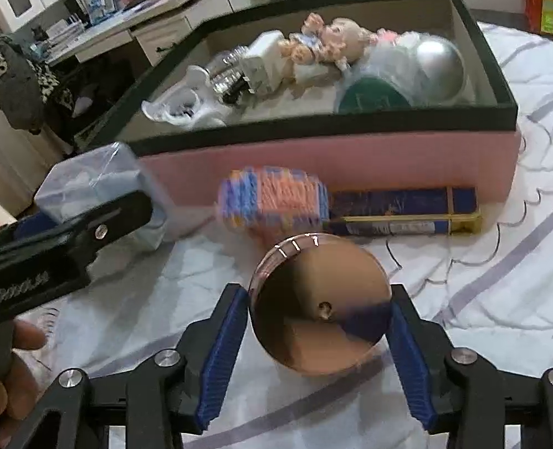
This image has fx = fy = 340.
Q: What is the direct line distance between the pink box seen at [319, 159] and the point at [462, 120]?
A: About 7.1 centimetres.
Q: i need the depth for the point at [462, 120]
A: Close to 12.5 centimetres.
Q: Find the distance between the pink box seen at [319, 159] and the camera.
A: Roughly 16.6 centimetres.
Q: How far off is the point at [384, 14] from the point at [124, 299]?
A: I get 33.9 centimetres.
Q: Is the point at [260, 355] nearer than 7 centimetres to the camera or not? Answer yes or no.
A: no
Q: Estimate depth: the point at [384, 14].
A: Its depth is about 28.4 centimetres.
